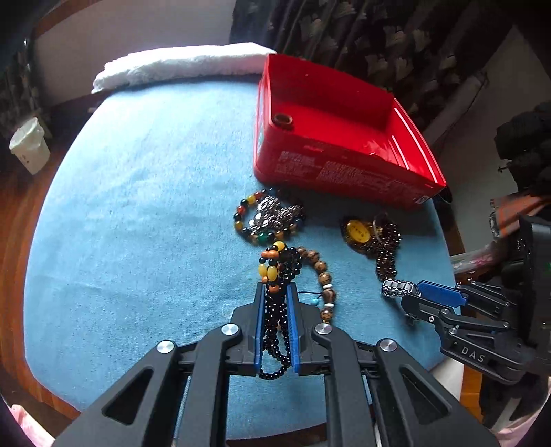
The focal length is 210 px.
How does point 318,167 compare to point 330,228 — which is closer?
point 318,167

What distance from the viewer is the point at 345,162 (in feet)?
0.60

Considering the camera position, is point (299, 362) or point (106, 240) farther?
point (106, 240)

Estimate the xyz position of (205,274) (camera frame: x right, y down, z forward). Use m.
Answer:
(-0.057, 0.033, 0.162)

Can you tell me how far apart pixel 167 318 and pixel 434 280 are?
31.2 cm

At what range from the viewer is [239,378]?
13.2 cm

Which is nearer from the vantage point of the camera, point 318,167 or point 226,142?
point 318,167

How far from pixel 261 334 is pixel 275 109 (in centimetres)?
29.9

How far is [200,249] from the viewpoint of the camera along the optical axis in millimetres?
169

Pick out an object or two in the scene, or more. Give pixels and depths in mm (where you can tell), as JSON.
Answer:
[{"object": "watch band", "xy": [396, 288]}, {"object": "bin", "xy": [29, 146]}, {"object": "white towel", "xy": [179, 65], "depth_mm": 241}, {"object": "black bead necklace", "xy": [276, 327]}, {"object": "red box", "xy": [344, 165], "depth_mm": 187}]

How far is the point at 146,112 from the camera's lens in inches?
8.57

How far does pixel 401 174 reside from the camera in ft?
0.64

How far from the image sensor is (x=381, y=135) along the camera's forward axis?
1.090 feet

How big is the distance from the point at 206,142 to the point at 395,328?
29.4cm

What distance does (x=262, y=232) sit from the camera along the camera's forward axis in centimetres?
18.6

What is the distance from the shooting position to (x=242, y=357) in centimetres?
6.6

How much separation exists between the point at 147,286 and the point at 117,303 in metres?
0.03

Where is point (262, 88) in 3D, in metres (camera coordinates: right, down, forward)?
(-0.017, -0.190, 0.228)
